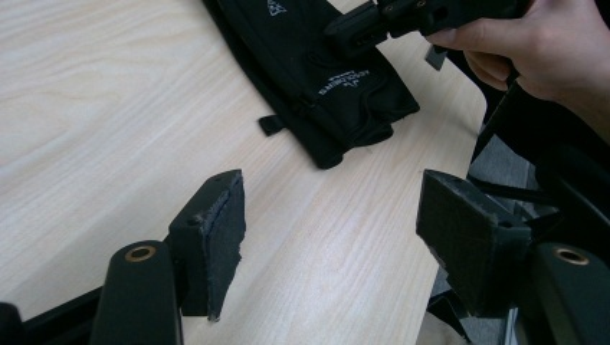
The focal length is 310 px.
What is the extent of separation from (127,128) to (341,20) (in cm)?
16.1

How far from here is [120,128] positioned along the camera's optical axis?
0.170m

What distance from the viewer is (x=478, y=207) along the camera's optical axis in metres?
0.074

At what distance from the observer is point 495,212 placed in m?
0.072

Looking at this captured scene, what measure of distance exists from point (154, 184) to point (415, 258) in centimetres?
17.5

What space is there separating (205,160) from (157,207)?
0.125ft

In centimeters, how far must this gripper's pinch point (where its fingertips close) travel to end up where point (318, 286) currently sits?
9.0

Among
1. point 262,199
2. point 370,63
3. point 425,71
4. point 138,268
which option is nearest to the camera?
point 138,268

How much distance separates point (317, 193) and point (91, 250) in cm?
12.7

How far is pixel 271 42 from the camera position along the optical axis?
22.8cm

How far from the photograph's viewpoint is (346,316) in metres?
0.180

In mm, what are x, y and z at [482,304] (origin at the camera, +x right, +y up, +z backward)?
(41, -31, -72)

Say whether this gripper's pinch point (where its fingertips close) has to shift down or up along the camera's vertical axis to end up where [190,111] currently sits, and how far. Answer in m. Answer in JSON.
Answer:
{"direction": "up", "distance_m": 0.045}

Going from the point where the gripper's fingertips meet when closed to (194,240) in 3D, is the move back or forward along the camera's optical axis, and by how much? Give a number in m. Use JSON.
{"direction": "back", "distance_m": 0.045}

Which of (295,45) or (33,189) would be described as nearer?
(33,189)

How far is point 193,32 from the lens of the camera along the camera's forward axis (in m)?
0.219

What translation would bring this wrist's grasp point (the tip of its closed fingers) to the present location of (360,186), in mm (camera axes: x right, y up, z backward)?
(30, -2, -113)

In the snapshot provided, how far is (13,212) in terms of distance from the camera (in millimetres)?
136

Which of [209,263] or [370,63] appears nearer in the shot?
[209,263]

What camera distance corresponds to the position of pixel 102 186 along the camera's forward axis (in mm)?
155

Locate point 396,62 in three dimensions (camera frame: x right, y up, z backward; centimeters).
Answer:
(9.1, 11.0, -31.1)

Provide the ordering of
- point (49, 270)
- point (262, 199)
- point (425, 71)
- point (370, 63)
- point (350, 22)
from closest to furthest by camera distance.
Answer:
point (49, 270) → point (262, 199) → point (350, 22) → point (370, 63) → point (425, 71)

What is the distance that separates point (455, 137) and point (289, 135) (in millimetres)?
179

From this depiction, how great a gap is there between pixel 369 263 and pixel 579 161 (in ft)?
0.815

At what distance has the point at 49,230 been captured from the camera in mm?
138

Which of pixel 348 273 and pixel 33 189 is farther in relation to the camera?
pixel 348 273

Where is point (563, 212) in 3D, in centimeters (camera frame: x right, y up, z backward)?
(23.3, -3.6, -27.9)
